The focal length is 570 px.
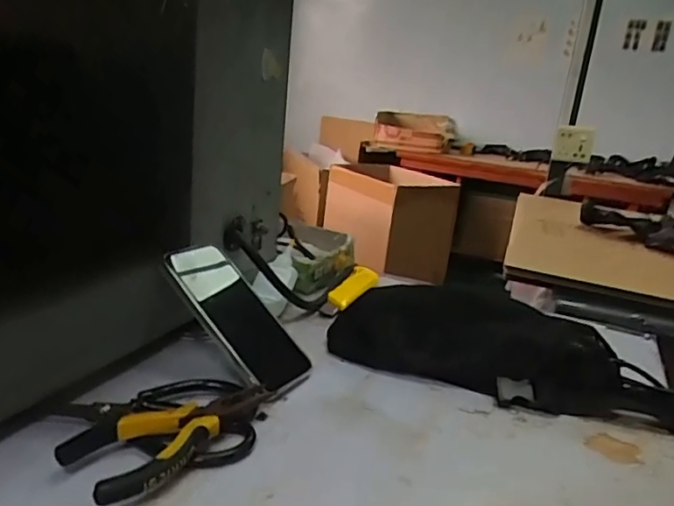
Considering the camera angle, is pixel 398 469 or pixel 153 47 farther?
pixel 153 47

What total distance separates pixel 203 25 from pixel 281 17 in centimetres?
9.7

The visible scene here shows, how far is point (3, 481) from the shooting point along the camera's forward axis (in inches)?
14.51

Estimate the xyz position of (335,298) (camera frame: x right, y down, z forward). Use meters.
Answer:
(-0.002, 0.058, 0.721)

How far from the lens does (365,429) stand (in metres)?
0.468

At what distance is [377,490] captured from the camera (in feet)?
1.296

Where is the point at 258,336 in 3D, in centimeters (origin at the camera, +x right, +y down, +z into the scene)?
(-7.3, 7.8, 53.1)

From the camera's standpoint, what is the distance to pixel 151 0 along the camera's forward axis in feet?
1.540

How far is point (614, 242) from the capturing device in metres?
1.169

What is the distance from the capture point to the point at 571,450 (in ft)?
1.554

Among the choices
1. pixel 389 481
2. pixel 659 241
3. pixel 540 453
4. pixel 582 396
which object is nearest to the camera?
pixel 389 481

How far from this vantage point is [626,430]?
502 millimetres

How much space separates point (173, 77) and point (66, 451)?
0.319 meters

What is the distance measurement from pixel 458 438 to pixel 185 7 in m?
0.415

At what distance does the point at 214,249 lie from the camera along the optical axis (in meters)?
0.581

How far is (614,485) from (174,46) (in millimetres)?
494

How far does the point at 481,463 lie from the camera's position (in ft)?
1.449

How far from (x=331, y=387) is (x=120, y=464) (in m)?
0.198

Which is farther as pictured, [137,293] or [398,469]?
[137,293]

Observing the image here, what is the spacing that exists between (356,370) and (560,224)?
82.3 centimetres

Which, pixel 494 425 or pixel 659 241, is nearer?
pixel 494 425

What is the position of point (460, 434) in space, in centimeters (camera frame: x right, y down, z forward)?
(10.4, 15.2, 47.9)

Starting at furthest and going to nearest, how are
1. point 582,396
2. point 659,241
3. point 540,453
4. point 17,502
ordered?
1. point 659,241
2. point 582,396
3. point 540,453
4. point 17,502
